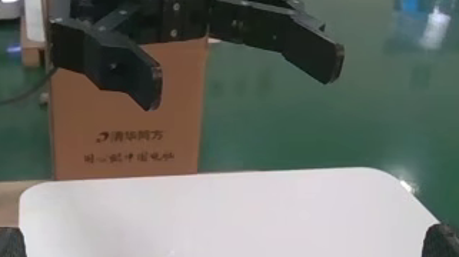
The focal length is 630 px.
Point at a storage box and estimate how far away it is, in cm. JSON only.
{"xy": [116, 139], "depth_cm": 191.0}
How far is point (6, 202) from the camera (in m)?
2.479
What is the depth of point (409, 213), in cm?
87.9
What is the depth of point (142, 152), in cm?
194.4
